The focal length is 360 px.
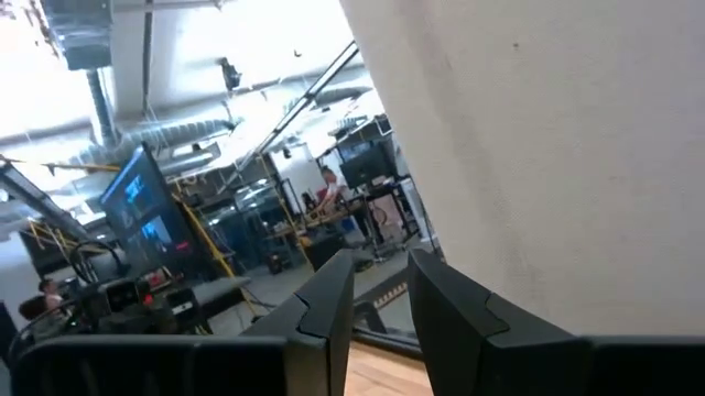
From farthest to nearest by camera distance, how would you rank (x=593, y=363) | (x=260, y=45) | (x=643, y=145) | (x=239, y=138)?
1. (x=239, y=138)
2. (x=260, y=45)
3. (x=643, y=145)
4. (x=593, y=363)

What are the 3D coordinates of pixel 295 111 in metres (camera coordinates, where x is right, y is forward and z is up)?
(-0.699, 4.434, 1.097)

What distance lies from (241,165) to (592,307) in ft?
15.08

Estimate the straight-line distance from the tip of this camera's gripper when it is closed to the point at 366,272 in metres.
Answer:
4.44

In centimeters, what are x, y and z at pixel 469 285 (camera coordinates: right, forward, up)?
(2.6, 7.9, -1.9)

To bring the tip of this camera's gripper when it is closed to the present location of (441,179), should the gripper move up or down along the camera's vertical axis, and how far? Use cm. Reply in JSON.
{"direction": "up", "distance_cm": 2.8}

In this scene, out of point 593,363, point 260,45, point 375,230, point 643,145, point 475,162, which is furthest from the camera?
point 375,230

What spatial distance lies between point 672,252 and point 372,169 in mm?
4700

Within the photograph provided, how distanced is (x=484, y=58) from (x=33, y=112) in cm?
444.7

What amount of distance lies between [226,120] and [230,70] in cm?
77.8

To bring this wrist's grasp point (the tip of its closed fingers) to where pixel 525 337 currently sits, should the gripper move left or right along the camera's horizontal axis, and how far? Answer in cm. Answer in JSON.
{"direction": "right", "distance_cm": 1.7}

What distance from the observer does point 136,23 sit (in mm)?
2785

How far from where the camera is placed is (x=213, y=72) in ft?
11.90

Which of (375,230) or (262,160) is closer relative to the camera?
(262,160)

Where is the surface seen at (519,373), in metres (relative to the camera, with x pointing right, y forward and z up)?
(0.024, 0.051, -0.025)

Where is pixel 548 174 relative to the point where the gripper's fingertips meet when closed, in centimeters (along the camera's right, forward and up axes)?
(6.2, 2.2, 2.8)

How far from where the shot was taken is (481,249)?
167 mm

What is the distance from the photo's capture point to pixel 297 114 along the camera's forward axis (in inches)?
177.67

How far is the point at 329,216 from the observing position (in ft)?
15.54

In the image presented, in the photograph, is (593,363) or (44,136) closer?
(593,363)

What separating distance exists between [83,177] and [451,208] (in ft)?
15.47

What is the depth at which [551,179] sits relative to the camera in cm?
13.1

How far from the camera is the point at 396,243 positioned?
16.118ft

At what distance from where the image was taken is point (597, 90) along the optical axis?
0.392ft

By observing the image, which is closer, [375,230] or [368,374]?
[368,374]

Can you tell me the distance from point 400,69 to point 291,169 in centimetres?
452.0

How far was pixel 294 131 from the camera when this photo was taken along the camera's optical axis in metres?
4.55
